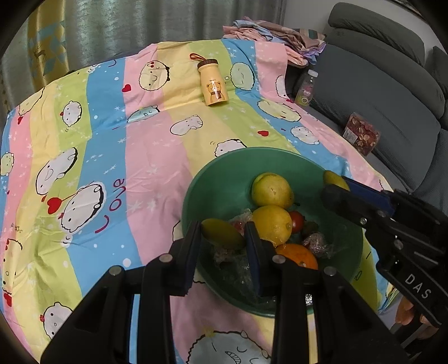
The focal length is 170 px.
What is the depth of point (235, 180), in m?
0.24
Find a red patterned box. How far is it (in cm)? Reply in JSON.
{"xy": [361, 137], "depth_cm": 41.6}
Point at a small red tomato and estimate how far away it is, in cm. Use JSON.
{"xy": [296, 221], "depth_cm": 21.5}
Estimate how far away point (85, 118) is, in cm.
35.5
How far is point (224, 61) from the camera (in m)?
0.46
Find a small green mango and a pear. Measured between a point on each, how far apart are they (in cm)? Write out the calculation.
Small green mango: at (222, 233), depth ~ 11.1 cm
Pear: at (271, 190), depth ~ 21.5 cm
Offset in the image plane ~ 6.6 cm
Depth offset = 21.5 - 11.1 = 10.4 cm
Straight-line distance = sqrt(offset in the image plane**2 + depth offset**2) = sqrt(6.6**2 + 10.4**2) = 12.3 cm
